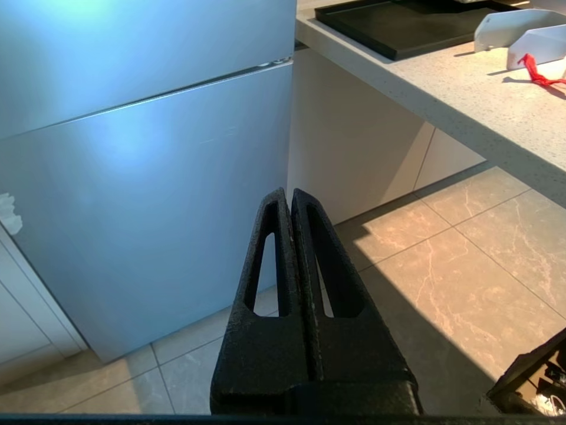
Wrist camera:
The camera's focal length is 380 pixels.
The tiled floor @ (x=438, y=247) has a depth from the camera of 149 centimeters.
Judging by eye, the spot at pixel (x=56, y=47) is 55 centimeters from the camera.
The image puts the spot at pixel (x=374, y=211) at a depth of 162 centimeters.
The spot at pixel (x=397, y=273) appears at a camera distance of 140 centimeters.
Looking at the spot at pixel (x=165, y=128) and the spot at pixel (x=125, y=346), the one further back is the spot at pixel (x=125, y=346).
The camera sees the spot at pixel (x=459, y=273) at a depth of 141 centimeters.
